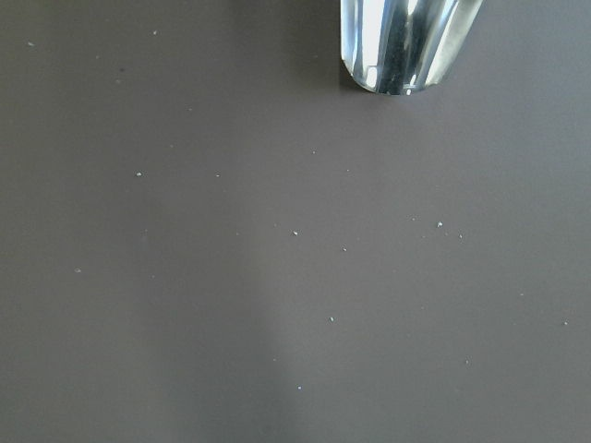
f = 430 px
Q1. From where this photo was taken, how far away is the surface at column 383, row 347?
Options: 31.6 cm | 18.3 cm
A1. 31.6 cm

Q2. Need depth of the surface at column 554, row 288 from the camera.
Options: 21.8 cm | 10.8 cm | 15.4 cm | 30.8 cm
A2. 30.8 cm

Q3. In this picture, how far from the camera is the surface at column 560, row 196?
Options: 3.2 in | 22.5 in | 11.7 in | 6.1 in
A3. 11.7 in

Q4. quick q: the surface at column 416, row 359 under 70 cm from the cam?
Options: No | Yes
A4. Yes

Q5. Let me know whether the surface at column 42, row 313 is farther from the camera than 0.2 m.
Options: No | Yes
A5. Yes

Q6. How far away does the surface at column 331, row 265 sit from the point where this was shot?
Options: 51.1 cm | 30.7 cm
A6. 30.7 cm

